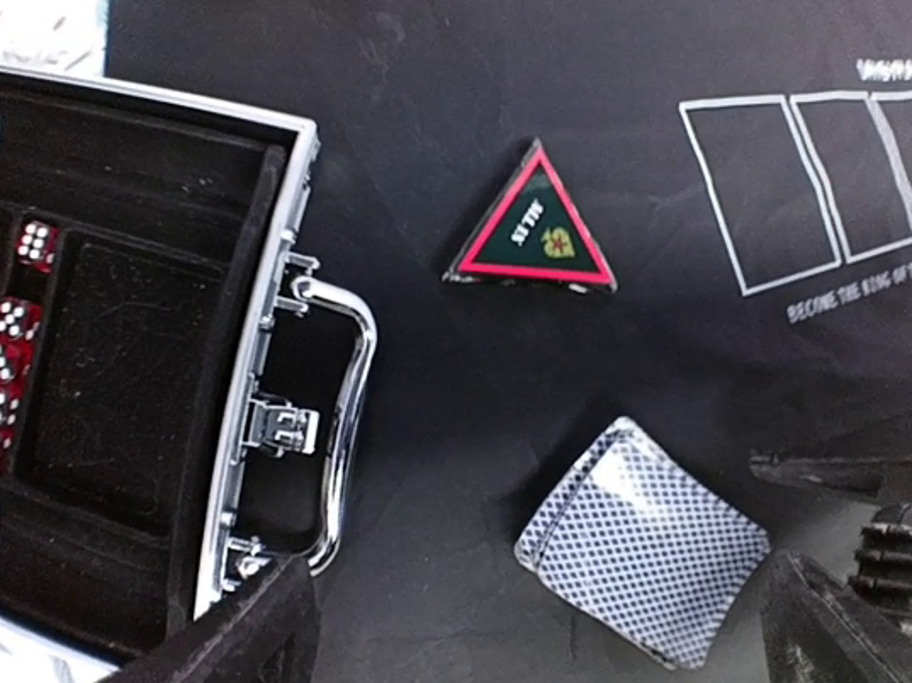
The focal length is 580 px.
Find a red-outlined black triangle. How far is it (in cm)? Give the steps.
Position in the image: (466, 270)
Edge pixels: (490, 209), (610, 290)
Size in the image = √((610 − 490)² + (290 − 209)²) = 145 px
Real size ≈ 5.7 cm
Distance = focal length × real size / size in the image = 580 × 5.7 / 145 = 22.8 cm
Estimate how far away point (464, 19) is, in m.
0.239
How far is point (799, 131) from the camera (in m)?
0.283
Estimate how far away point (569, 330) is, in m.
0.228
